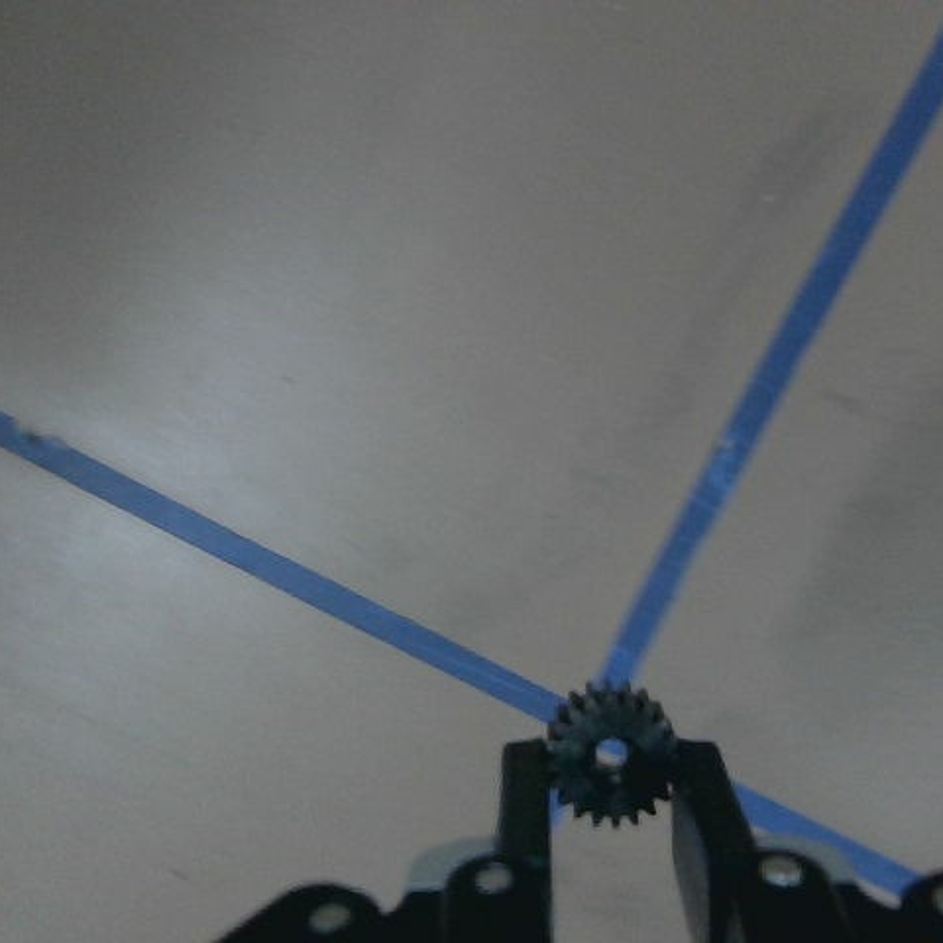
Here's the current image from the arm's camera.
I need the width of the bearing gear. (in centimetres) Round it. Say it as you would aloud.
Two centimetres.
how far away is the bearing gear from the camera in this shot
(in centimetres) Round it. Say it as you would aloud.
Fourteen centimetres.
